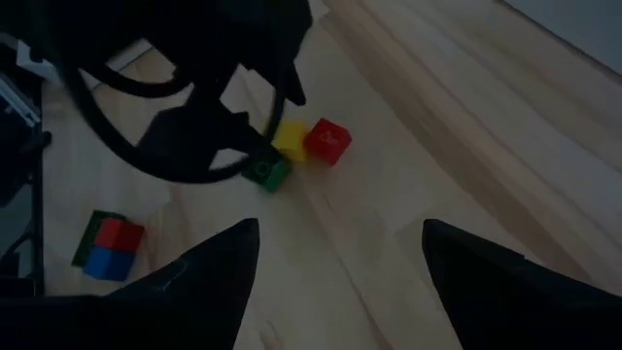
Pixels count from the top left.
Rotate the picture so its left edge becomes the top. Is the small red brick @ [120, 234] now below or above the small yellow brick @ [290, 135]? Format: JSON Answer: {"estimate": "above"}
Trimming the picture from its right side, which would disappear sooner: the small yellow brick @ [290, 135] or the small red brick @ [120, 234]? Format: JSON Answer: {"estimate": "the small yellow brick"}
